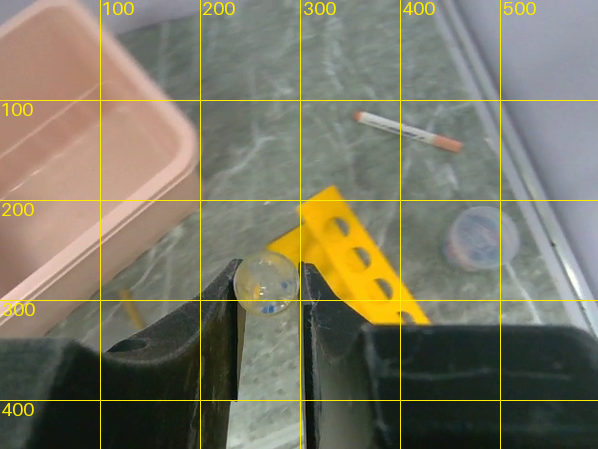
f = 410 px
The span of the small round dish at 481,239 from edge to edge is 66 mm.
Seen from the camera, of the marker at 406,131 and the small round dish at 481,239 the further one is the marker.
